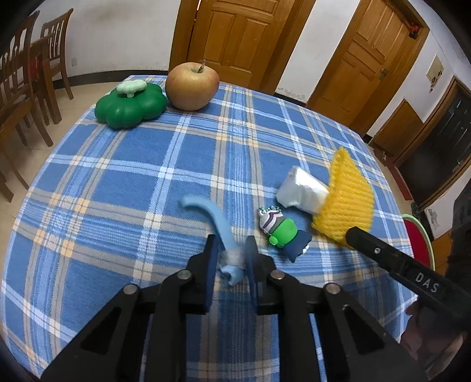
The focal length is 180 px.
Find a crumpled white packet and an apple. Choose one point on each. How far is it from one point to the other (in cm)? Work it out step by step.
Crumpled white packet: at (303, 191), depth ≈ 14.5 cm
Apple: at (191, 87), depth ≈ 17.9 cm
Gap in the image plane ≈ 16.2 cm
Depth gap = 17.9 − 14.5 = 3.4 cm
Total distance = √(gap in the image plane² + depth gap²) = √(16.2² + 3.4²) = 16.6 cm
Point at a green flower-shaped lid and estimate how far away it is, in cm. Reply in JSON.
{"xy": [131, 107], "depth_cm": 16.1}
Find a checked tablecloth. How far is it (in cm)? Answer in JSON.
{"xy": [118, 191], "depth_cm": 12.8}
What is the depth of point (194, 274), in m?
0.081
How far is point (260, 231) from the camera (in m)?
0.144
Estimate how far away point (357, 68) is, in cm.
124.1
